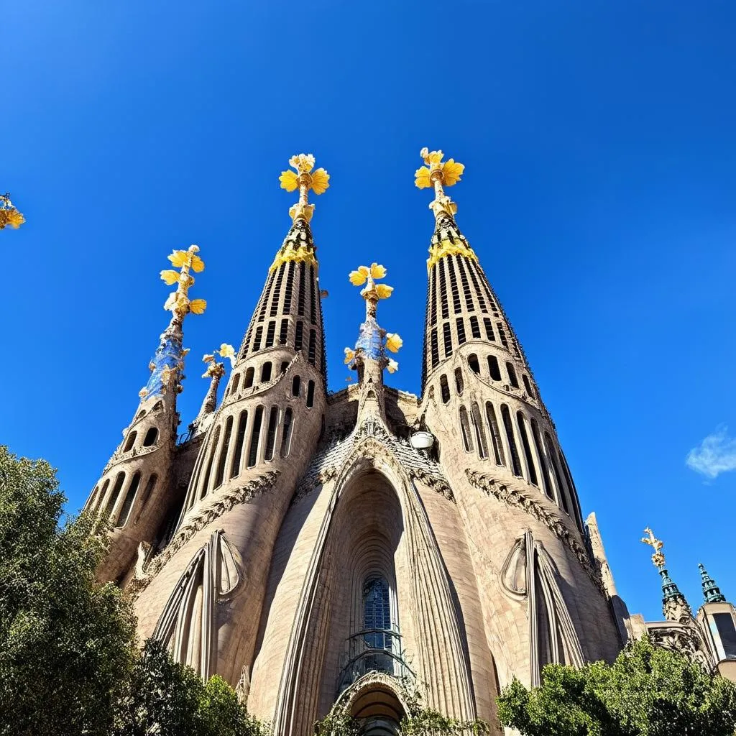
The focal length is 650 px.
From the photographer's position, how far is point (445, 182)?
36.7 metres

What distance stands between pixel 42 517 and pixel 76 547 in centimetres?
70

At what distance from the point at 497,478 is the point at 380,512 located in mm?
3748

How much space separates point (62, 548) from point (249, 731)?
4128 millimetres

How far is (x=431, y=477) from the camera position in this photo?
1988cm

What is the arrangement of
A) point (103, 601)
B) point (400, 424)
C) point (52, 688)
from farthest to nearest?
point (400, 424) > point (103, 601) > point (52, 688)

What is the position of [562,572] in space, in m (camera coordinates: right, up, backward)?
(4.92, -5.17, -16.39)

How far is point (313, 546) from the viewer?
17.5 meters

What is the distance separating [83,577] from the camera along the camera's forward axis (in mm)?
9359

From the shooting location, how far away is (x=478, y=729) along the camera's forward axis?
1198cm

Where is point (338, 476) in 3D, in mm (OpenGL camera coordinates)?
(-867, -3144, -18844)

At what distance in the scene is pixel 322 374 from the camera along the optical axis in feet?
88.1

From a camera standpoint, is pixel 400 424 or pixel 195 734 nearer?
pixel 195 734

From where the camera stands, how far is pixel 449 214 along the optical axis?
34469mm

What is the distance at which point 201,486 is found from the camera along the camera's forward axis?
20172 mm

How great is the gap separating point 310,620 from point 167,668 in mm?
6202

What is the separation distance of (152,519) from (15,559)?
13583mm

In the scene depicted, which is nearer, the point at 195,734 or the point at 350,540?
the point at 195,734

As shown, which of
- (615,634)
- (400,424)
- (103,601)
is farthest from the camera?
(400,424)

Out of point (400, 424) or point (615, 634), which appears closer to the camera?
point (615, 634)

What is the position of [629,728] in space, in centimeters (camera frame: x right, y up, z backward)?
(391, -539, -969)

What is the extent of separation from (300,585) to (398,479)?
4030mm

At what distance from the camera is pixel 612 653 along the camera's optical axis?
52.2 ft
